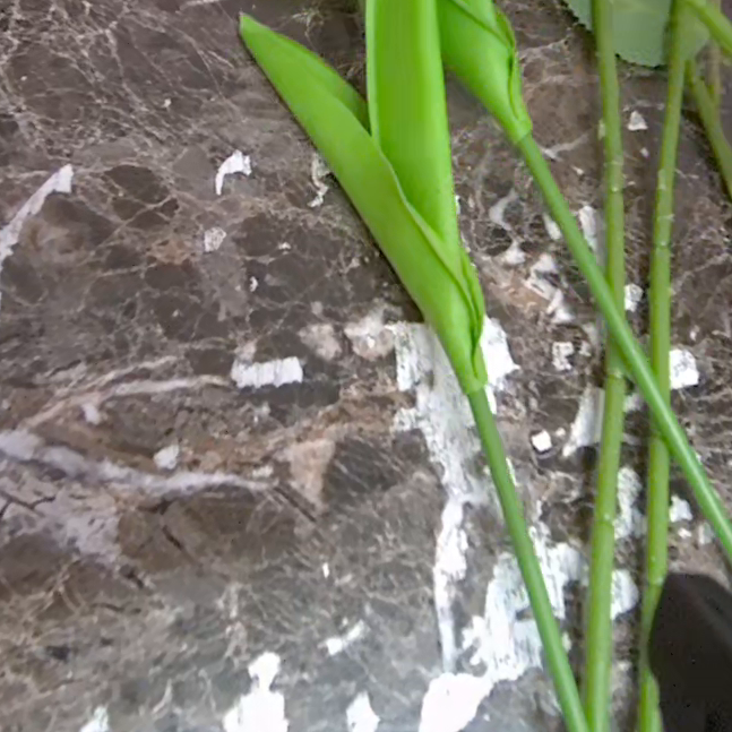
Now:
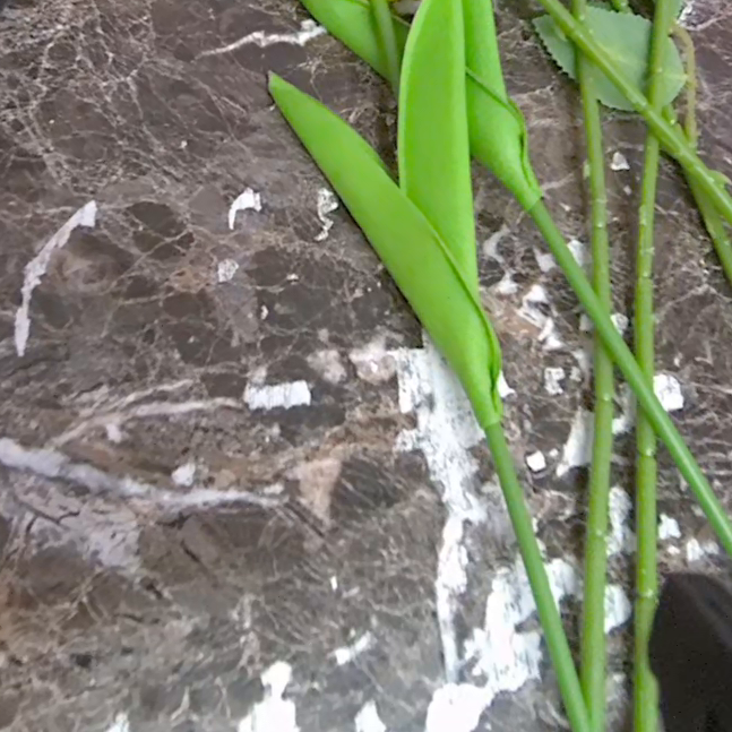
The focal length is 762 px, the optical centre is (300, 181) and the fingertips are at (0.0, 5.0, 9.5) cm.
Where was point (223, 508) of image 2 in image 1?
[208, 492]
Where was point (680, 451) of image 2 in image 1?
[681, 436]
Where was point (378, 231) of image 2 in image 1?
[354, 188]
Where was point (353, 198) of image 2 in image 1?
[329, 153]
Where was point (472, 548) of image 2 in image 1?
[472, 532]
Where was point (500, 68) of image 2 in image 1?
out of view
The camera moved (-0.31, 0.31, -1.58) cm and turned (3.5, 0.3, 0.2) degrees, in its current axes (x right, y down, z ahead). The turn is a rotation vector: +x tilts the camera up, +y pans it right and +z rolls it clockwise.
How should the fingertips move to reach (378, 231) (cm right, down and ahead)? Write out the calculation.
Match in image 1: (354, 188)
Lens distortion: small, but non-square pixels can throw off triangulation
Depth ≈ 21.8 cm
Right of the camera = (x - centre x) * depth / focal length = (378 - 300) * 21.8 / 762 = 2.2 cm
Down from the camera = (y - centre y) * depth / focal length = (231 - 181) * 21.8 / 762 = 1.4 cm
Offset = (right, down, depth) - fingertips = (2.2, 1.4, 21.8) - (0.0, 5.0, 9.5) = (2.2, -3.6, 12.3) cm
Would closing now pinch that exact spot? no
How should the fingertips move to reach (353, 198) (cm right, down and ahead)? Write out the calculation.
Match in image 1: (329, 153)
Lens distortion: small, but non-square pixels can throw off triangulation
Depth ≈ 22.1 cm
Right of the camera = (x - centre x) * depth / focal length = (353 - 300) * 22.1 / 762 = 1.5 cm
Down from the camera = (y - centre y) * depth / focal length = (198 - 181) * 22.1 / 762 = 0.5 cm
Offset = (right, down, depth) - fingertips = (1.5, 0.5, 22.1) - (0.0, 5.0, 9.5) = (1.5, -4.5, 12.6) cm
Would closing now pinch that exact spot? no
